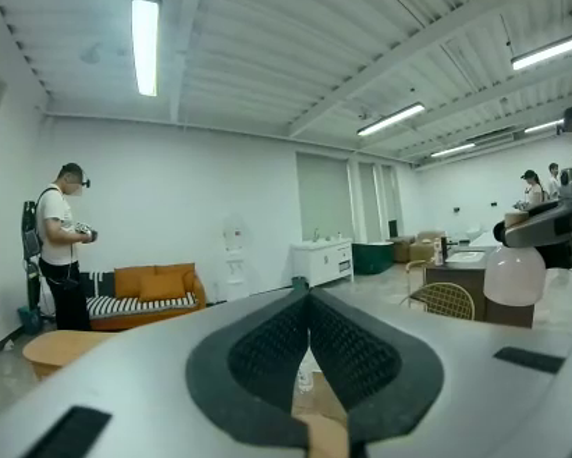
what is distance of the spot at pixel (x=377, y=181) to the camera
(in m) The spot at pixel (x=377, y=181) sits about 5.12 metres away.
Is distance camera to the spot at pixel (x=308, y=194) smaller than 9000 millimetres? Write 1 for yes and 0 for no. 1
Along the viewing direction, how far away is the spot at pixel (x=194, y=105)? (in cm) Maybe 267 centimetres.
